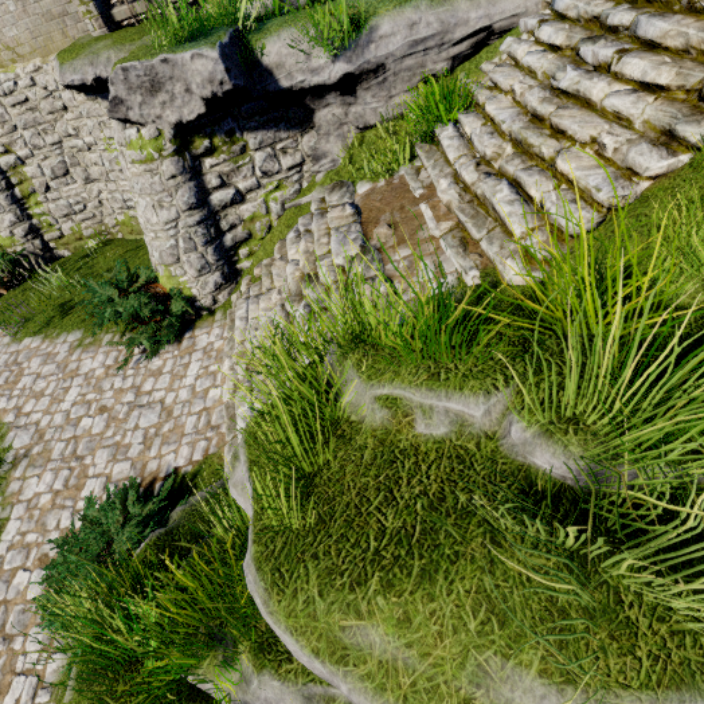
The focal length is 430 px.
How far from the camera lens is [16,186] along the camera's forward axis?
41.9ft

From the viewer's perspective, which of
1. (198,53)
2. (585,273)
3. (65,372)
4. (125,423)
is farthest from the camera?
(65,372)

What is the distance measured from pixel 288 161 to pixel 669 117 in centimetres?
629

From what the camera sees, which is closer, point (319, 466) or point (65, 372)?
point (319, 466)

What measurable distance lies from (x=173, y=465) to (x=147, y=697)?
4.21 m

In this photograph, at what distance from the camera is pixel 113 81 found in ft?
23.2

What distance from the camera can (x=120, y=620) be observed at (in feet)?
11.3

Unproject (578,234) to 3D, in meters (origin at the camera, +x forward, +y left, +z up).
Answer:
(4.47, -2.28, 1.16)

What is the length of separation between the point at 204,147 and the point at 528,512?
330 inches

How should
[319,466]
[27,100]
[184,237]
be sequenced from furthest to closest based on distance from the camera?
[27,100], [184,237], [319,466]

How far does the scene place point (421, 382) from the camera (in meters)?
2.53

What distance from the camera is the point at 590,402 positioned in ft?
7.09

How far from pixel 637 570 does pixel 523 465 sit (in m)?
0.63

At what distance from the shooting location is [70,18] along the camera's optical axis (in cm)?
1091

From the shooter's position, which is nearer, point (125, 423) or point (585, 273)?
point (585, 273)

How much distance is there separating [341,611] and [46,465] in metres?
7.89

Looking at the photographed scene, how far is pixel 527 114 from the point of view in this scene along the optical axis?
596cm

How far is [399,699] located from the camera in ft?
5.84

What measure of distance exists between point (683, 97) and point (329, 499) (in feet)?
16.5

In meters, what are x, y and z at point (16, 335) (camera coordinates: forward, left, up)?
(10.56, 8.32, 0.38)

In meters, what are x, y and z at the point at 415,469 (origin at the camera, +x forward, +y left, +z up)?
(2.35, -0.35, -0.66)

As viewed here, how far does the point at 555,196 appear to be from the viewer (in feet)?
15.7

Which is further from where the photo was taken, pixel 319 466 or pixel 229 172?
pixel 229 172
